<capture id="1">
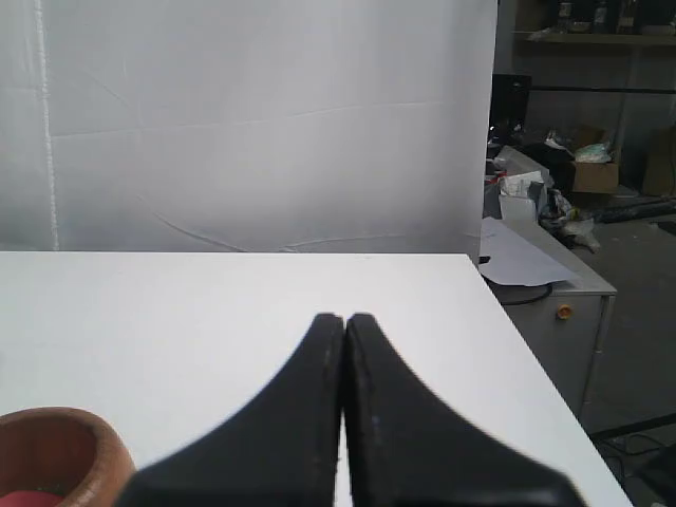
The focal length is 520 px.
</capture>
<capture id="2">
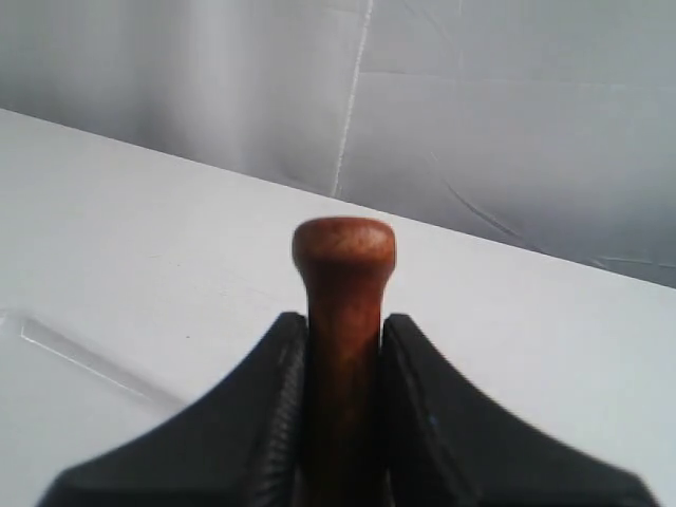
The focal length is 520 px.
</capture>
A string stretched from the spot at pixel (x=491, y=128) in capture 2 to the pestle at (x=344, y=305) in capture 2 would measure 22.4 inches.
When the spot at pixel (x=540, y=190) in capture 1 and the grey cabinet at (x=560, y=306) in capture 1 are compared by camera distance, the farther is the spot at pixel (x=540, y=190) in capture 1.
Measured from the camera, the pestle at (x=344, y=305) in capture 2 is 4.3 inches away.
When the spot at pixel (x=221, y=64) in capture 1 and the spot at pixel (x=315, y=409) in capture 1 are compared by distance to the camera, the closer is the spot at pixel (x=315, y=409) in capture 1.
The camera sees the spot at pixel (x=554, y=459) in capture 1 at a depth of 15.2 inches.
